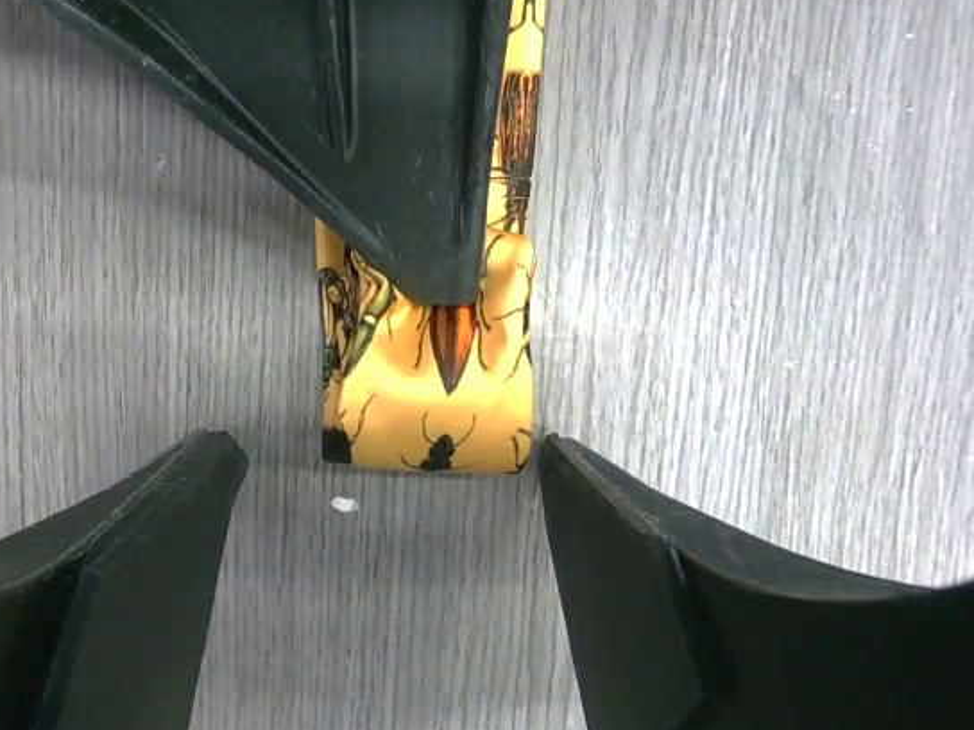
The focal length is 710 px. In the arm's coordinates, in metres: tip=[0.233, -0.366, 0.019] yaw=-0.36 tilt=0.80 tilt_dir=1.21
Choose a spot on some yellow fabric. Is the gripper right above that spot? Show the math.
Yellow fabric: at (427, 390)
Spot straight below the gripper: (386, 453)
Offset right in the picture ~ 0.008 m
Offset up in the picture ~ 0.016 m
Picture right, in the arm's axes = (cos(yaw), sin(yaw)) = (cos(-0.36), sin(-0.36)) = (0.936, -0.352)
Picture up, in the arm's axes = (-sin(yaw), cos(yaw)) = (0.352, 0.936)
Move = offset right * picture right + offset up * picture up = 0.008 * (0.936, -0.352) + 0.016 * (0.352, 0.936) = (0.013, 0.012) m
Target = tip + move = (0.233, -0.366) + (0.013, 0.012) = (0.246, -0.354) m
Length of the move = sqrt(0.013**2 + 0.012**2) = 0.018 m
Lined up (within 0.02 m)? 0.018 < 0.02, so yes
